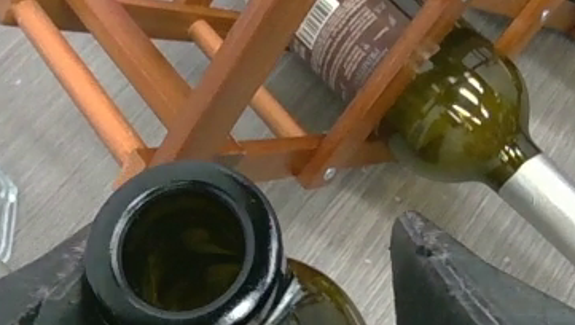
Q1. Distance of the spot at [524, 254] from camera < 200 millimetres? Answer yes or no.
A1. No

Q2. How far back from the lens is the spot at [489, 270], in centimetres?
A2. 10.6 centimetres

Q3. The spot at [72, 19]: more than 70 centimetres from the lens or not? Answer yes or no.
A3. No

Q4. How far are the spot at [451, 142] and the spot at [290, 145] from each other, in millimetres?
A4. 78 millimetres

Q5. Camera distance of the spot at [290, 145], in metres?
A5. 0.309 metres

